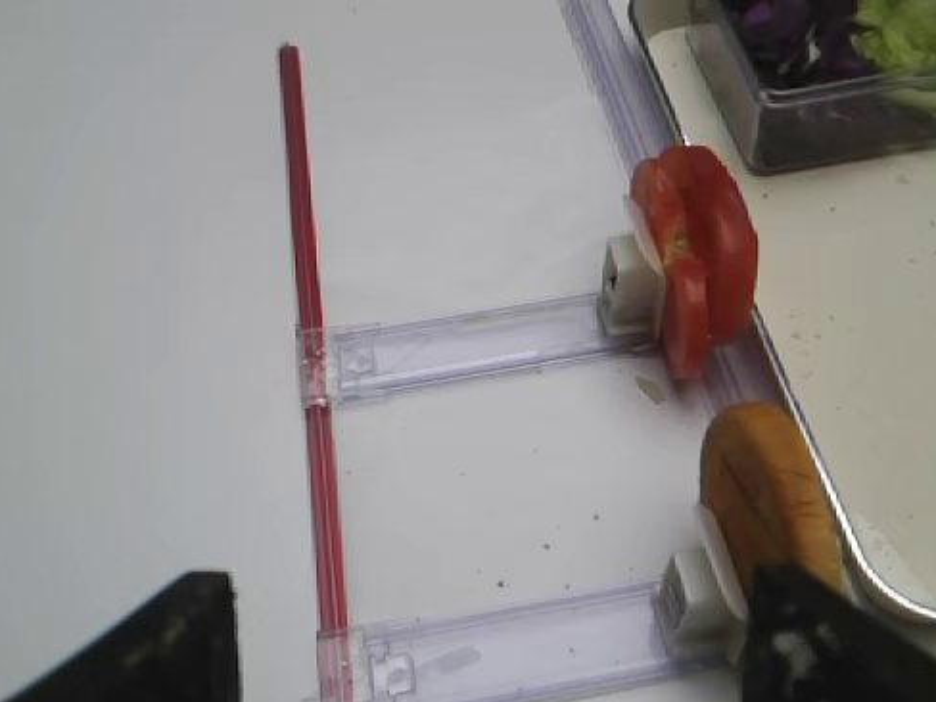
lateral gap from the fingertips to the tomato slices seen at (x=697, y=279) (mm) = 80 right
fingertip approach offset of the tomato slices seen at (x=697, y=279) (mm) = 239
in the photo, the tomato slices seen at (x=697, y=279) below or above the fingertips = above
